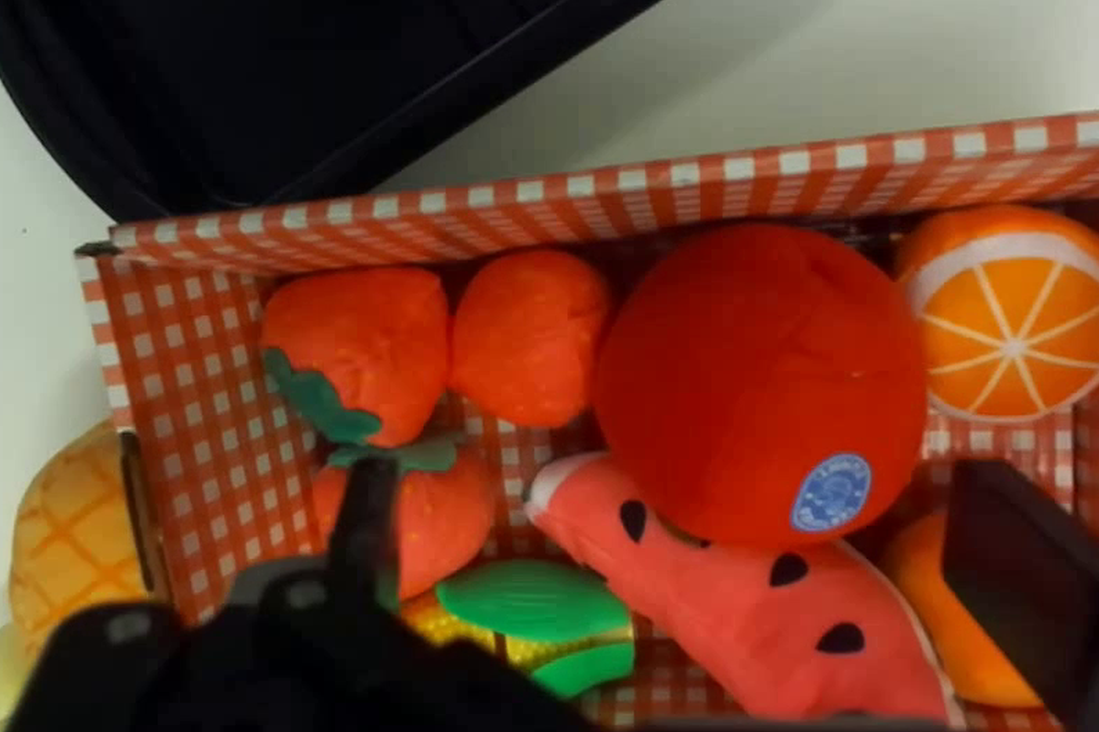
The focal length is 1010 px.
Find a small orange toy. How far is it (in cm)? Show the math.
Pixel: (532, 313)
Edge pixels: (506, 419), (547, 249)
Size in the image = √((547 - 506)² + (419 - 249)²) = 175 px
Real size ≈ 4.6 cm
Distance = focal length · real size / size in the image = 1010 · 4.6 / 175 = 26.5 cm
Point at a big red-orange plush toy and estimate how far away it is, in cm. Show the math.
Pixel: (760, 403)
Edge pixels: (598, 360), (925, 412)
Size in the image = √((925 - 598)² + (412 - 360)²) = 331 px
Real size ≈ 7.5 cm
Distance = focal length · real size / size in the image = 1010 · 7.5 / 331 = 22.9 cm
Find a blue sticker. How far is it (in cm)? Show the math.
Pixel: (833, 489)
Edge pixels: (797, 530), (866, 461)
Size in the image = √((866 - 797)² + (530 - 461)²) = 98 px
Real size ≈ 2.1 cm
Distance = focal length · real size / size in the image = 1010 · 2.1 / 98 = 21.6 cm
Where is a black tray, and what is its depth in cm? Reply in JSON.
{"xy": [230, 78], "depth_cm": 32.3}
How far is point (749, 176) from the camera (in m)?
0.19
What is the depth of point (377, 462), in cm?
14.8
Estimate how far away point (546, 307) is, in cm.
25.2
